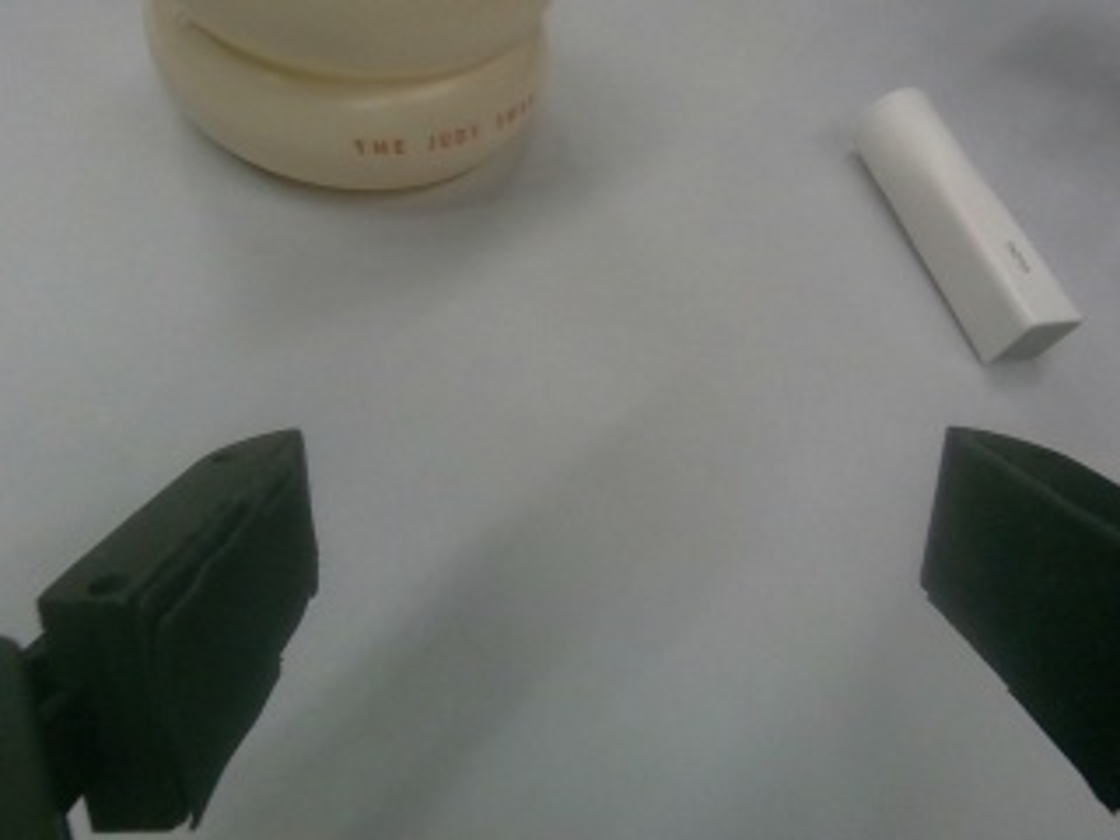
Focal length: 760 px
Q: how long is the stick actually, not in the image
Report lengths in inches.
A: Roughly 3.6 inches.
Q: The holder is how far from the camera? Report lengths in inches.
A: 6.6 inches from the camera.
